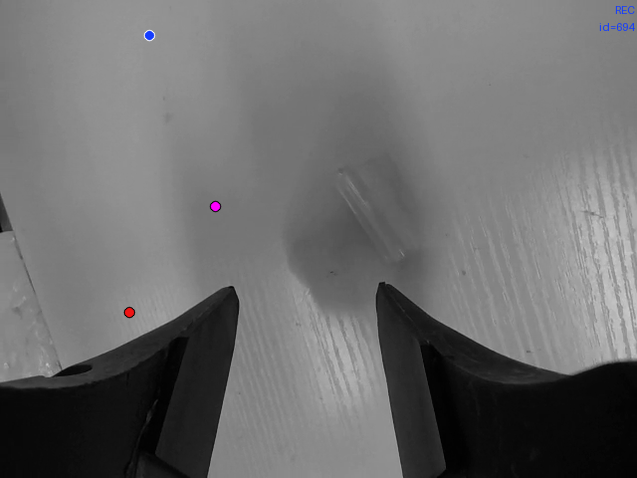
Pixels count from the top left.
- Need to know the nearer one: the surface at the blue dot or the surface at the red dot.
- the surface at the blue dot
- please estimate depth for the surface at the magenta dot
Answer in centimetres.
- 18.5 centimeters from the camera.
